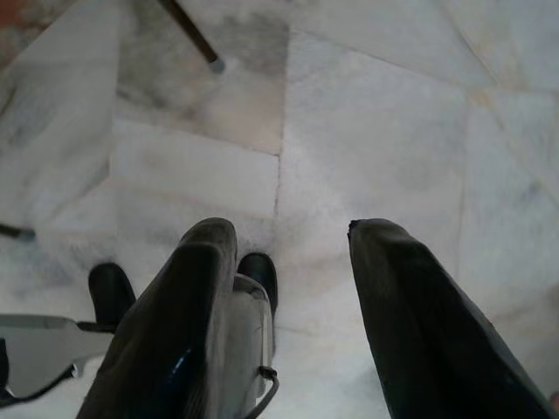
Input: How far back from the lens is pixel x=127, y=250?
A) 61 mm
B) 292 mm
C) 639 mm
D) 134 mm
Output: C)
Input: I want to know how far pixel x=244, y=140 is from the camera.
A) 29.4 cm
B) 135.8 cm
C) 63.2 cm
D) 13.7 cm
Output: C)
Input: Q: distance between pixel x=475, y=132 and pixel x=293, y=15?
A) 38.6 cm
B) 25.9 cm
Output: A)
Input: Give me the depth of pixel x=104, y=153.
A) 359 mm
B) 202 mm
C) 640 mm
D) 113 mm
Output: C)
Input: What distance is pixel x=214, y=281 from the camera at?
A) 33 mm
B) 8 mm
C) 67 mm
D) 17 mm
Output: C)
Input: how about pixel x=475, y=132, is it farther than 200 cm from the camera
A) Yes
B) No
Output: B)
